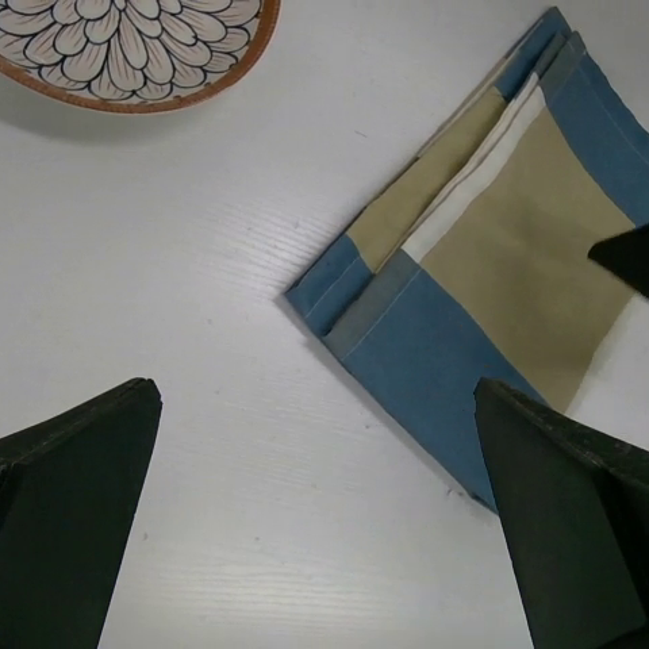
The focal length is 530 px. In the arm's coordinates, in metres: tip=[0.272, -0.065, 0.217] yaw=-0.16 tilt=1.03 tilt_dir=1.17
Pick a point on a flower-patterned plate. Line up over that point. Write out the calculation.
Flower-patterned plate: pixel (103, 54)
Going straight down, the gripper lands at: (206, 384)
Offset right in the picture: about -0.069 m
Offset up in the picture: about 0.201 m
Picture right, in the arm's axes = (cos(yaw), sin(yaw)) = (cos(-0.16), sin(-0.16)) = (0.987, -0.159)
Picture up, in the arm's axes = (-sin(yaw), cos(yaw)) = (0.159, 0.987)
Move = offset right * picture right + offset up * picture up = -0.069 * (0.987, -0.159) + 0.201 * (0.159, 0.987) = (-0.036, 0.209) m
New position = tip + move = (0.272, -0.065) + (-0.036, 0.209) = (0.236, 0.144) m
Distance to move = sqrt((-0.036)^2 + 0.209^2) = 0.212 m
Lined up before moving (within 0.02 m)? 0.212 >= 0.02, so no
